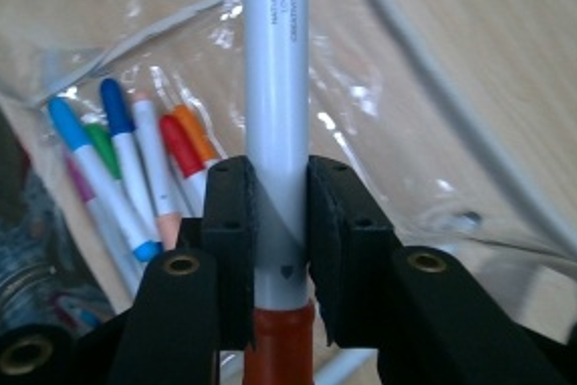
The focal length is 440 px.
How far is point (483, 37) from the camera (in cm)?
35.5
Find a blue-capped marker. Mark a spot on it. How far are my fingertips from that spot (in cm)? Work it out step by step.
Where the fingertips would meet: pixel (274, 186), depth ≈ 11.2 cm
Blue-capped marker: pixel (122, 127), depth ≈ 31.0 cm
Ahead = object depth - fingertip depth = 31.0 - 11.2 = 19.8 cm
Right of the fingertips ≈ -9.2 cm
Down from the fingertips ≈ -3.0 cm
Straight-line distance = √(ahead² + right² + down²) = √(19.8² + (-9.2)² + (-3.0)²) = 22.0 cm
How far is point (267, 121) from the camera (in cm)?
11.1
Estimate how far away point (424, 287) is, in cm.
6.5
